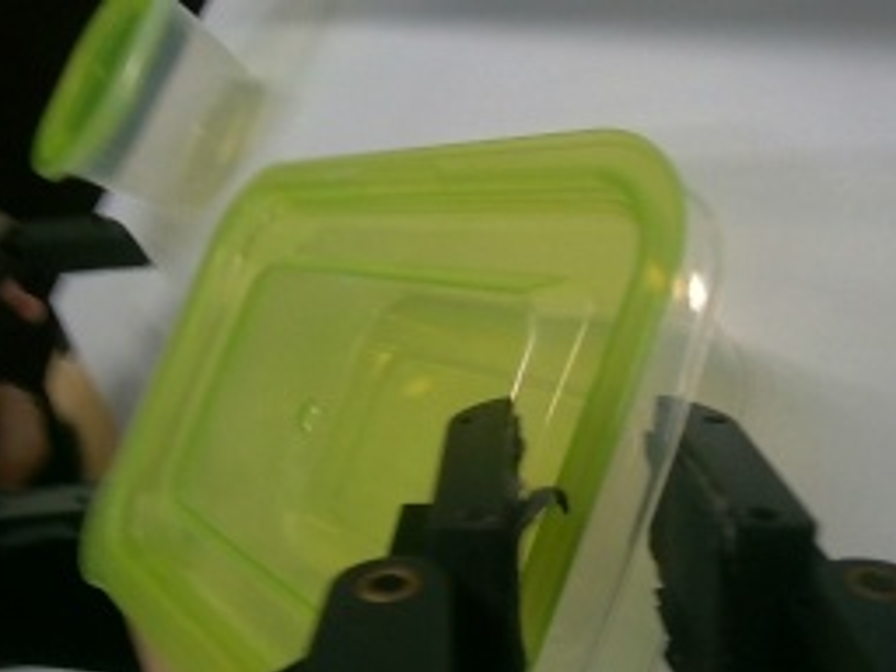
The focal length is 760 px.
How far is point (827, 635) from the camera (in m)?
0.066
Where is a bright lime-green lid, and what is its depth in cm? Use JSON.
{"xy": [71, 138], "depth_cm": 32.6}
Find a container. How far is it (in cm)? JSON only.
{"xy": [159, 96], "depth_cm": 31.1}
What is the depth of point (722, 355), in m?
0.148
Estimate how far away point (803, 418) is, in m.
0.133
